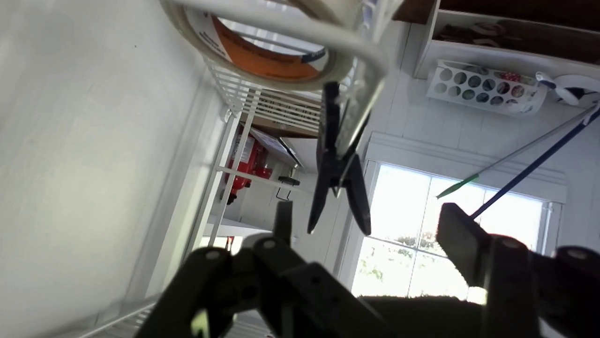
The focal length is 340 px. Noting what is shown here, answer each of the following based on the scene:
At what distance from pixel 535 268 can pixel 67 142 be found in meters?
0.199

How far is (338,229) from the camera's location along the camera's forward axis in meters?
1.440

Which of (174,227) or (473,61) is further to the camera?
(473,61)

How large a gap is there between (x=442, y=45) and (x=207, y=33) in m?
1.367

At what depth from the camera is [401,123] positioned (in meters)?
1.552

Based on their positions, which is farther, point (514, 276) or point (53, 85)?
point (53, 85)

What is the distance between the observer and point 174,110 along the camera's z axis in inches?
9.89

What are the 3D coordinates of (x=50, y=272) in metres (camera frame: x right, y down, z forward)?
(-0.127, 0.051, 0.173)

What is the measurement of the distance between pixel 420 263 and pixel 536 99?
0.799 metres

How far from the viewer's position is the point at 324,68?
0.182 meters

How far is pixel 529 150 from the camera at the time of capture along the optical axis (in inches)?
57.65

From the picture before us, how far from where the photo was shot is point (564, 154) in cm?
145.6

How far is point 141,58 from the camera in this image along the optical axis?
202 mm

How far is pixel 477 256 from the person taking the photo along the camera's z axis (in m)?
0.120

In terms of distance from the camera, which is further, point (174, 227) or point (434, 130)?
point (434, 130)

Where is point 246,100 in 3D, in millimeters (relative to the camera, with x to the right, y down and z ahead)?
(-53, -67, 322)

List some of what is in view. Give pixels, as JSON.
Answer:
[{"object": "clip", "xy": [332, 165]}]
